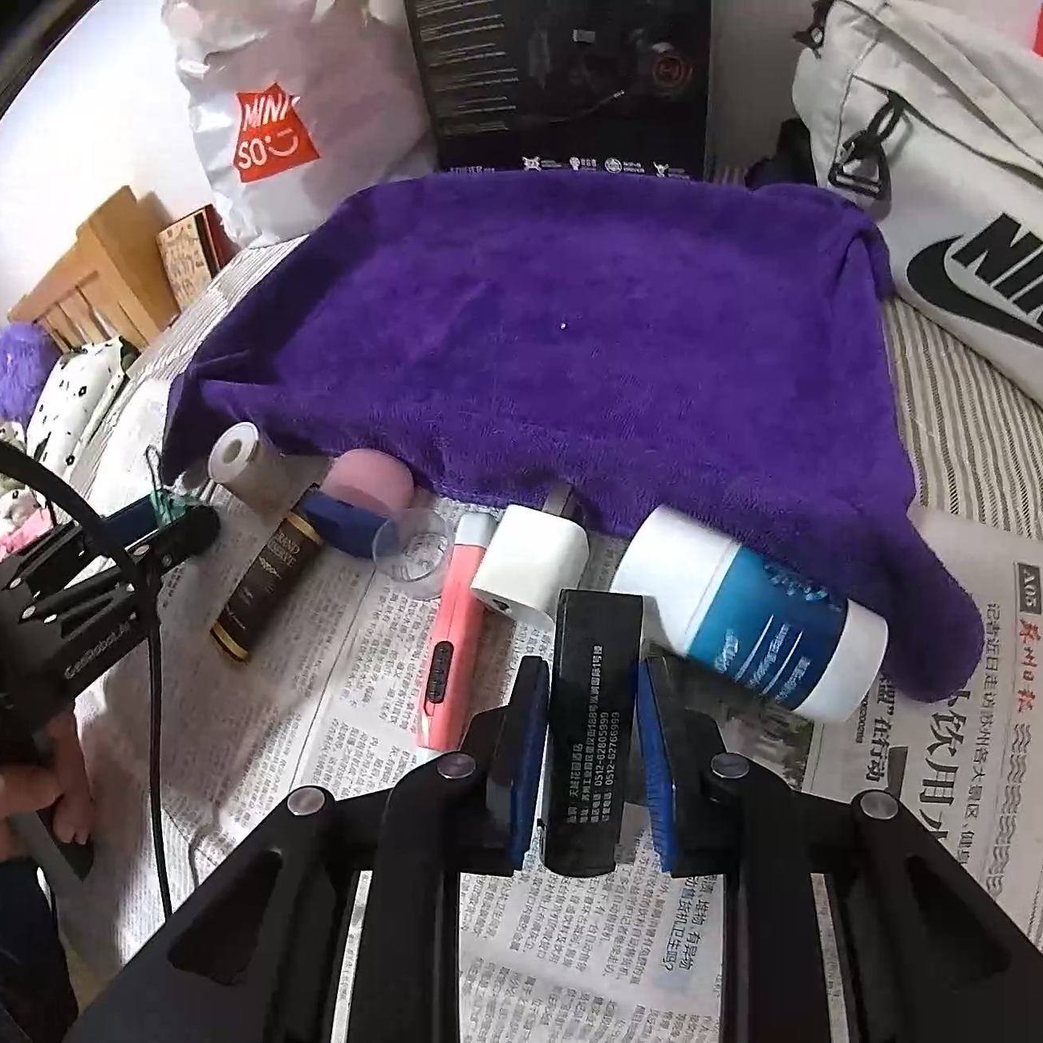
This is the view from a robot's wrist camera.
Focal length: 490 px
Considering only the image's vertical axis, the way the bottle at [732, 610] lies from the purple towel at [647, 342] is down.
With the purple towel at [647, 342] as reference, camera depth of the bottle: closer.
